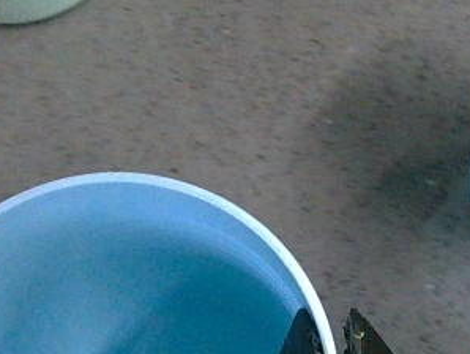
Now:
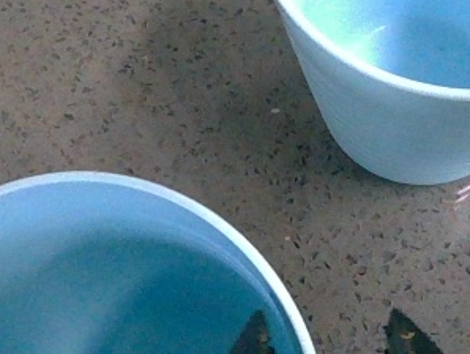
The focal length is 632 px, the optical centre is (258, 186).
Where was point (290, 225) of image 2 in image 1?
[433, 276]
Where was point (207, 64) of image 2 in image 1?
[379, 135]
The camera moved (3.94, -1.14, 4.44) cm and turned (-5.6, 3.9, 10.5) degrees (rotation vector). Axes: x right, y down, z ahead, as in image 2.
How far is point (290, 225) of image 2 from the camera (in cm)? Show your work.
In image 1: (433, 276)
Lens distortion: small
Without the rotation = (433, 276) rotated by (5.6, -3.9, -10.5) degrees = (394, 184)
Shift in x = 394 - 290 = 104 px
Pixels from centre = 394 - 258 = 136 px
Depth = (focal length * move right - pixels from centre * move ahead) / shift = (632 * 3.94 - 136 * 4.44) / 104 = (2490.08 - 603.84) / 104 = 1886.24 / 104 = 18.1 cm
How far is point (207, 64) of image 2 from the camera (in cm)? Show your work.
In image 1: (379, 135)
Lens distortion: small
Without the rotation = (379, 135) rotated by (5.6, -3.9, -10.5) degrees = (320, 56)
Shift in x = 320 - 207 = 113 px
Pixels from centre = 320 - 258 = 62 px
Depth = (focal length * move right - pixels from centre * move ahead) / shift = (632 * 3.94 - 62 * 4.44) / 113 = (2490.08 - 275.28) / 113 = 2214.8 / 113 = 19.6 cm
